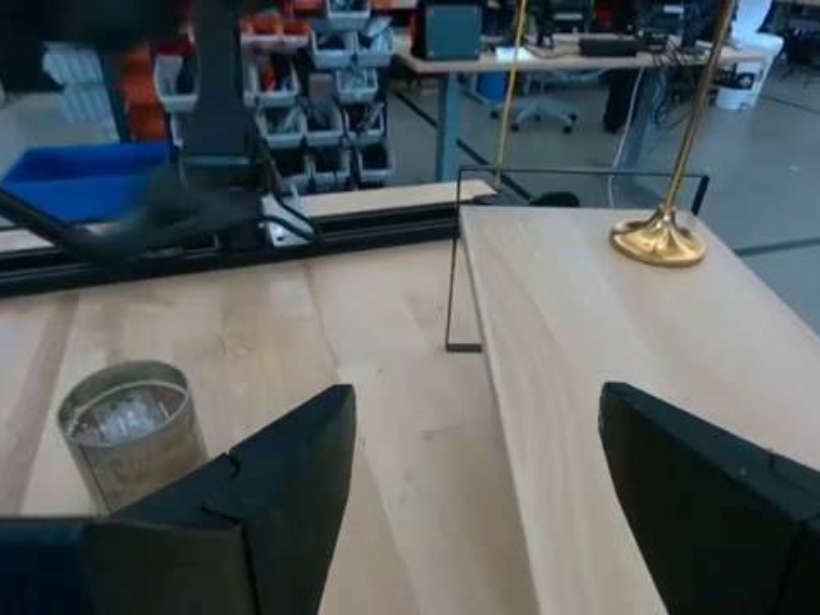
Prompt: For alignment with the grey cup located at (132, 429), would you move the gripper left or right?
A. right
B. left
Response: B

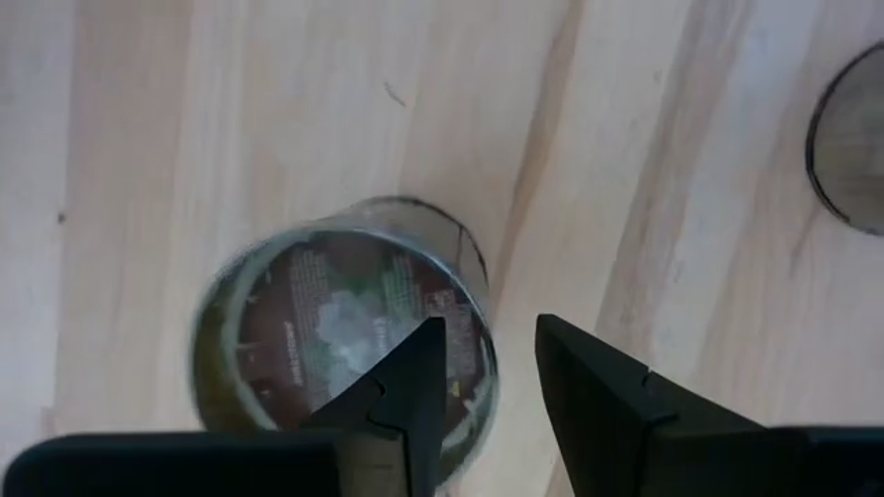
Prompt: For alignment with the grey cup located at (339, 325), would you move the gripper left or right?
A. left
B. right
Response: A

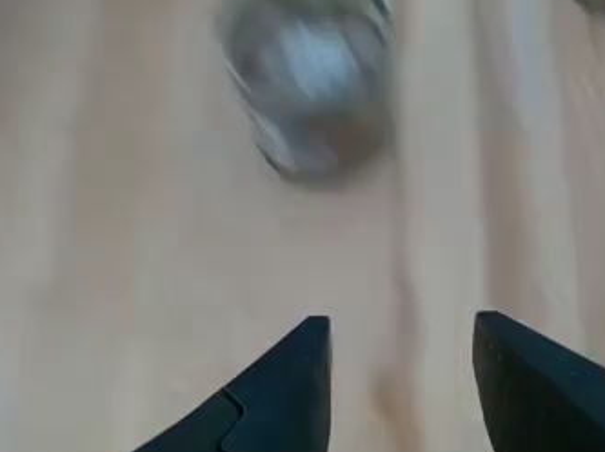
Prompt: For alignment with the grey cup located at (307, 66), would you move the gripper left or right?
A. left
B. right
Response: A

